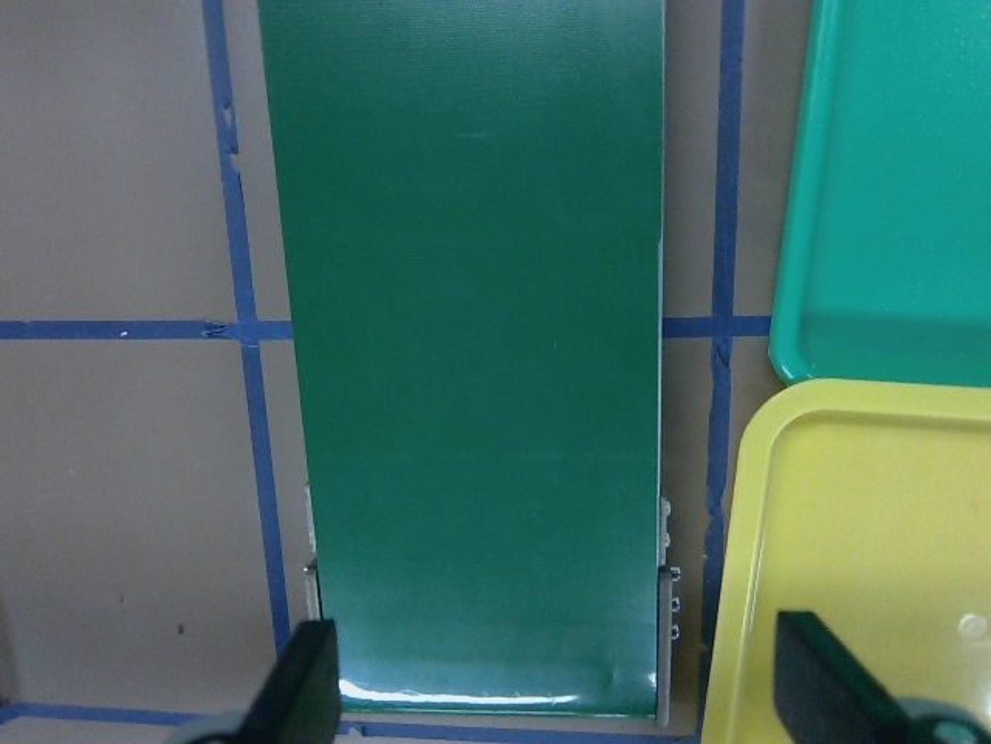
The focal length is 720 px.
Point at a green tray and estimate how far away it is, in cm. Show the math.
Pixel: (469, 146)
Edges: (298, 358), (657, 358)
Size in the image = 657 - 298 = 359 px
True size: about 14.5 cm
Depth = focal length * true size / size in the image = 720 * 14.5 / 359 = 29.1 cm
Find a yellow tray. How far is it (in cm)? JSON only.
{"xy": [861, 523], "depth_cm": 36.1}
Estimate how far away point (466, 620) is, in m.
0.32
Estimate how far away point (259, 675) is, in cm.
41.9
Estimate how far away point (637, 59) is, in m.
0.26
